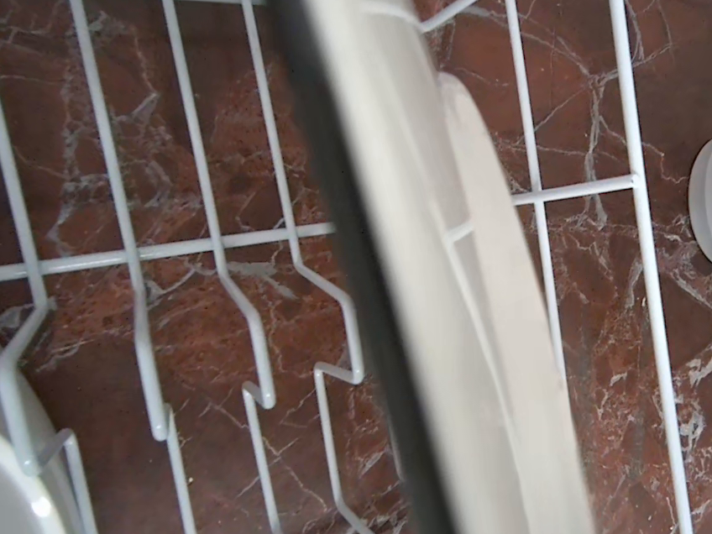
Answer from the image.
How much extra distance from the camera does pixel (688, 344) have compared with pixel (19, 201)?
10.4 centimeters.
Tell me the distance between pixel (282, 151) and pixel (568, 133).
15.7 centimeters.
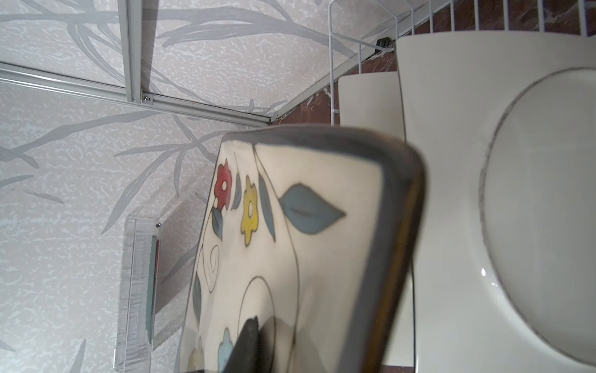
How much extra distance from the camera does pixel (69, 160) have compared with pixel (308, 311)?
47.8 centimeters.
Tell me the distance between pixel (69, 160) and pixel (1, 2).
30.7 centimeters.
